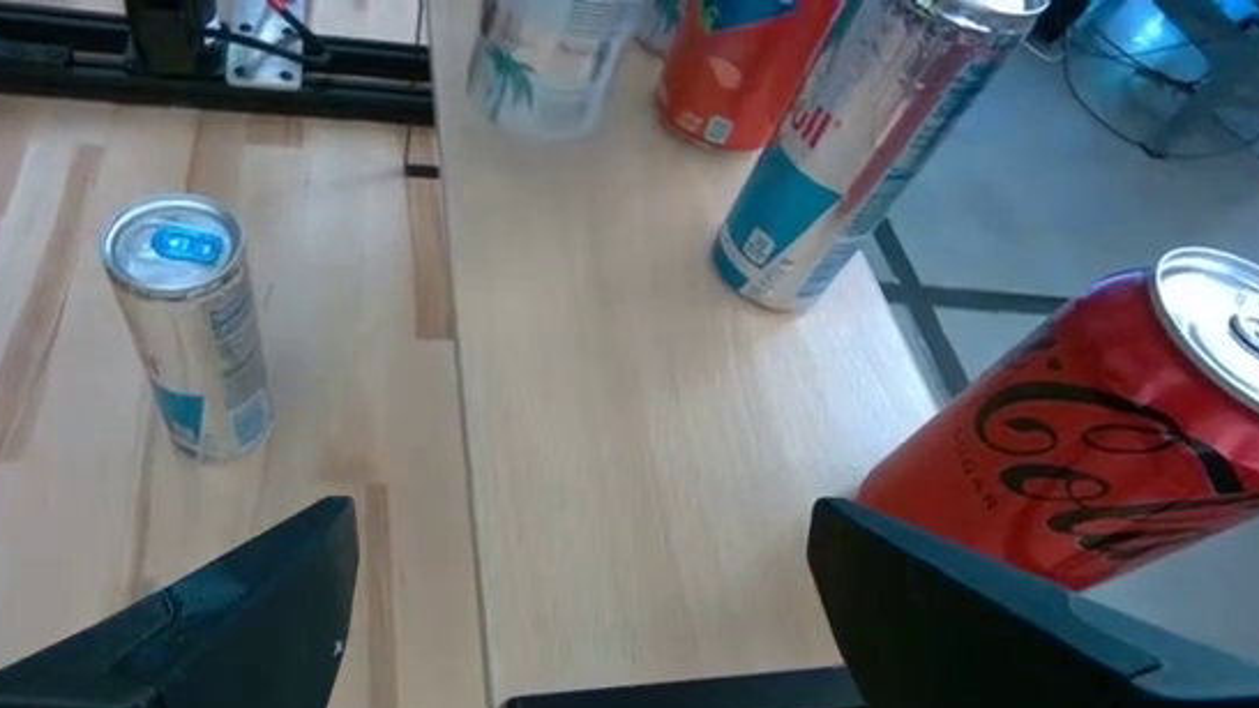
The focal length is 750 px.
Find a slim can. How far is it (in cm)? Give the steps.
Pixel: (171, 240)
Endpoints: (137, 345), (255, 306)
Size in the image = √((255 - 137)² + (345 - 306)²) = 124 px
True size ≈ 5.0 cm
Depth = focal length × true size / size in the image = 750 × 5.0 / 124 = 30.2 cm
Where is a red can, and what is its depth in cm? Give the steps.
Pixel: (1094, 460)
Endpoints: (1041, 329), (1143, 564)
Size in the image = √((1143 - 1041)² + (564 - 329)²) = 256 px
True size ≈ 6.6 cm
Depth = focal length × true size / size in the image = 750 × 6.6 / 256 = 19.3 cm
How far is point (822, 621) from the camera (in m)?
0.244
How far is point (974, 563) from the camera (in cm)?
8.3
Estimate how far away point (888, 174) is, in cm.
25.7
